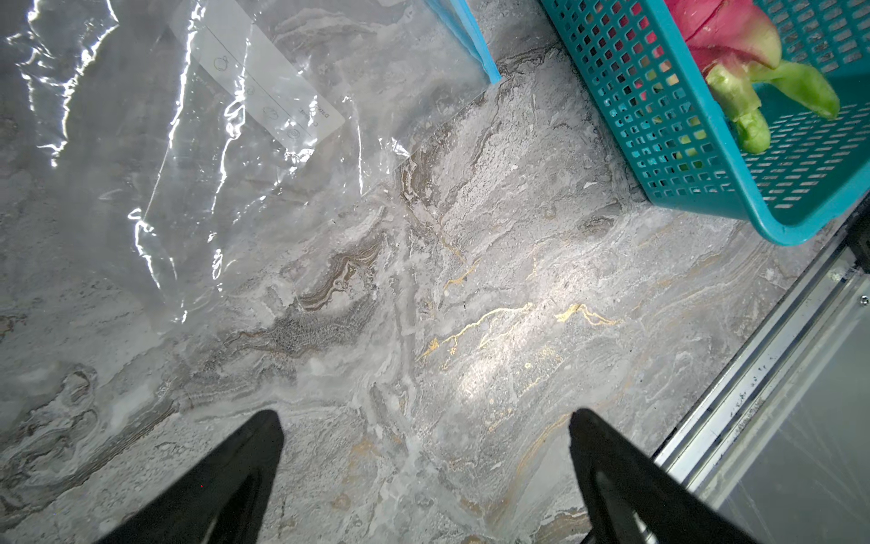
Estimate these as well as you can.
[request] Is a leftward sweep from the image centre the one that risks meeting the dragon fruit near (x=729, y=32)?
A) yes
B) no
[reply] B) no
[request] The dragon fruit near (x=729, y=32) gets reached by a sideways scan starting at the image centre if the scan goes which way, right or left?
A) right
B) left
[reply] A) right
